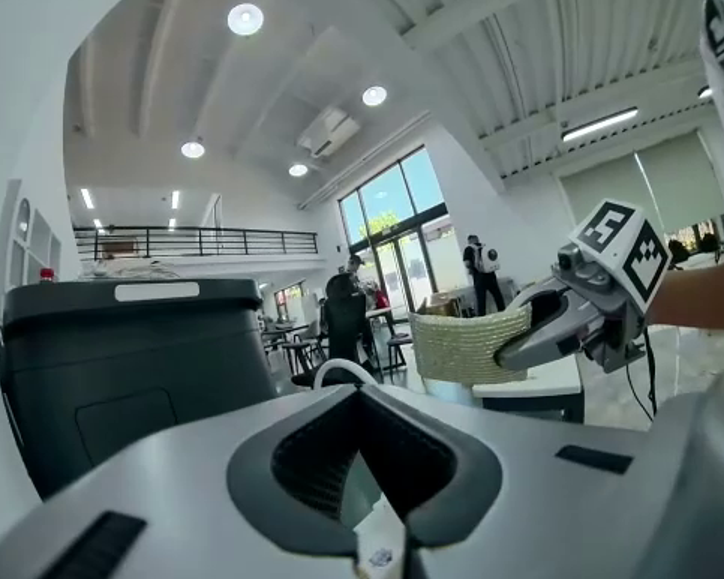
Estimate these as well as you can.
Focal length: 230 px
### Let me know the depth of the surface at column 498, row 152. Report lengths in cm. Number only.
262.0

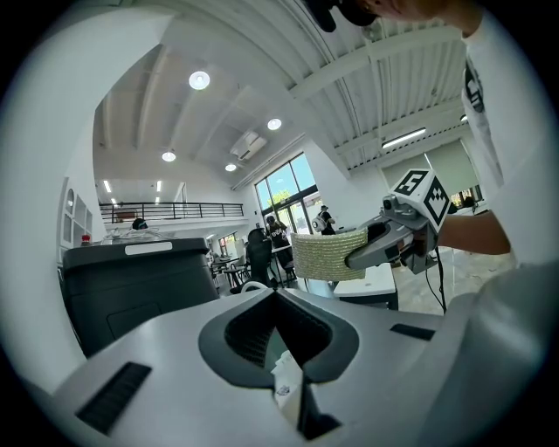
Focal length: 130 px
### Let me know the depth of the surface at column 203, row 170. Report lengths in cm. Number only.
547.9

